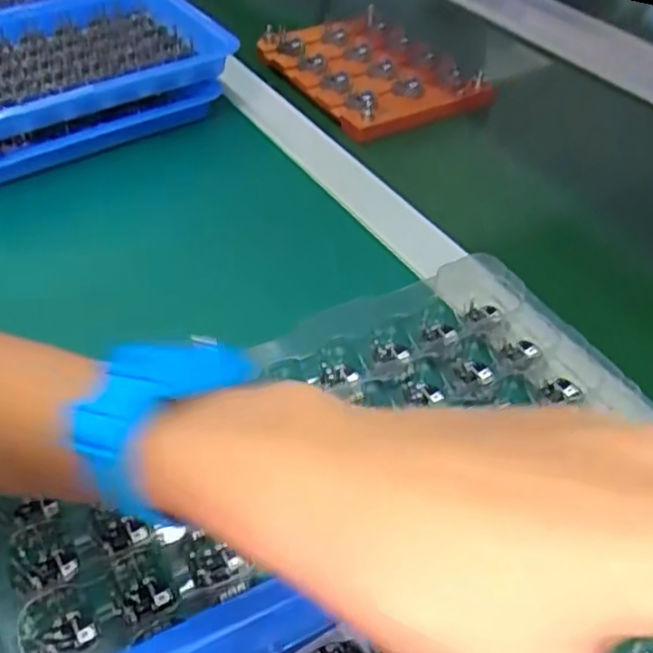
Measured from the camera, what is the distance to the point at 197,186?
567 millimetres

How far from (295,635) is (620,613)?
0.14 m

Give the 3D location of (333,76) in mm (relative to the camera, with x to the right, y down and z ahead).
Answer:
(6, -222, 596)

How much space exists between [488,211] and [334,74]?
351 mm

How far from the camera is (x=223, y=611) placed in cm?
23.4

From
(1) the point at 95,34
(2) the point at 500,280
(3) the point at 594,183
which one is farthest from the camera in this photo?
(3) the point at 594,183

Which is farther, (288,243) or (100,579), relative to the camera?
(288,243)

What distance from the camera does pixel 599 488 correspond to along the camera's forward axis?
0.490 ft

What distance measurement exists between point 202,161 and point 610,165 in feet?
2.19

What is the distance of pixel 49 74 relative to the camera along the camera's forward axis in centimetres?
51.3

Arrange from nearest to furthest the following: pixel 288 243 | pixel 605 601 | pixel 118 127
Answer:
pixel 605 601, pixel 118 127, pixel 288 243

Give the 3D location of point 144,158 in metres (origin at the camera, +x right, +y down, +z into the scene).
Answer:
(-0.146, -0.134, 0.537)

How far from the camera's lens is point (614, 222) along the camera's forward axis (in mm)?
1002

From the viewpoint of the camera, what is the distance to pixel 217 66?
51.1 cm

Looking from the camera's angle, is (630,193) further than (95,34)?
Yes

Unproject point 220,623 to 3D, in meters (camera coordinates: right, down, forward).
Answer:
(-0.037, 0.102, 0.231)

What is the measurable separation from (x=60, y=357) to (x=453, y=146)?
2.006 feet

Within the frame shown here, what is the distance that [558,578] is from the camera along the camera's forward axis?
14.5 centimetres

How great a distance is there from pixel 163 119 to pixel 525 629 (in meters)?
0.47

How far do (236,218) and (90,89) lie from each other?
181mm

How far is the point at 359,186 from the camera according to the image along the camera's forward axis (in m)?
0.72

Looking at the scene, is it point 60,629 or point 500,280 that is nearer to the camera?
point 60,629

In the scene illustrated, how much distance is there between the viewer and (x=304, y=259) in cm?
70.0
